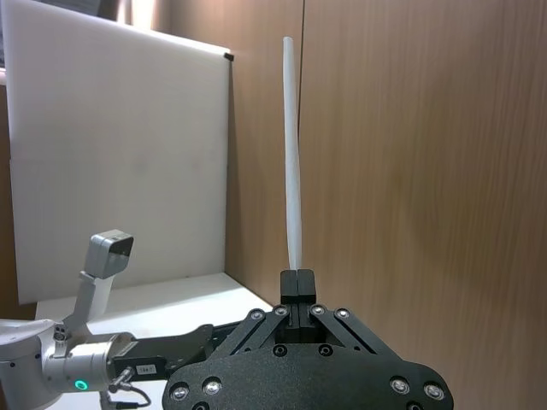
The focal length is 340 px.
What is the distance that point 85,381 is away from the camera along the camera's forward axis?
34.8 centimetres

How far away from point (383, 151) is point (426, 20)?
195 mm

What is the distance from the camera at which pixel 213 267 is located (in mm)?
1079

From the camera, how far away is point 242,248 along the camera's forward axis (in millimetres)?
989

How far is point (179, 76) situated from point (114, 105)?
0.193 metres

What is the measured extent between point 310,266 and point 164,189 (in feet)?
1.625

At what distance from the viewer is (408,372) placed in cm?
10.5

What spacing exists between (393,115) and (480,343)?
345mm

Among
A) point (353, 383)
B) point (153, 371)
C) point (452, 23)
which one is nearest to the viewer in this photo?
point (353, 383)

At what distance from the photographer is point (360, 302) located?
1.990 ft

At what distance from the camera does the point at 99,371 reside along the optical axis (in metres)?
0.345

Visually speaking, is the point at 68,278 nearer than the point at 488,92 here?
No

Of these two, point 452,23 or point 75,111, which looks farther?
point 75,111

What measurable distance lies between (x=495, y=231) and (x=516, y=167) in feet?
0.259

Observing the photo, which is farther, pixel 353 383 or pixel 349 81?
pixel 349 81

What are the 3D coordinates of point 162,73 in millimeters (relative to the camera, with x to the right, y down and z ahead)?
(-308, -360, 915)

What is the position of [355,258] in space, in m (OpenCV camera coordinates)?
(0.145, 0.097, 0.611)

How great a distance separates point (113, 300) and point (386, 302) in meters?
0.669

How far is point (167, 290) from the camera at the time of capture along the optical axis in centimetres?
91.6

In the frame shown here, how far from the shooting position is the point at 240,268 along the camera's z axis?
1.002m

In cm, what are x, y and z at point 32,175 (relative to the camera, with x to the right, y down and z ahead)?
(-58.3, -7.1, 79.7)

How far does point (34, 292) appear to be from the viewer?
83.4 centimetres

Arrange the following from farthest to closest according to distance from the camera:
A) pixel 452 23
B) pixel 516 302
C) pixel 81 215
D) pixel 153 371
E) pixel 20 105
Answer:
pixel 81 215
pixel 20 105
pixel 452 23
pixel 516 302
pixel 153 371
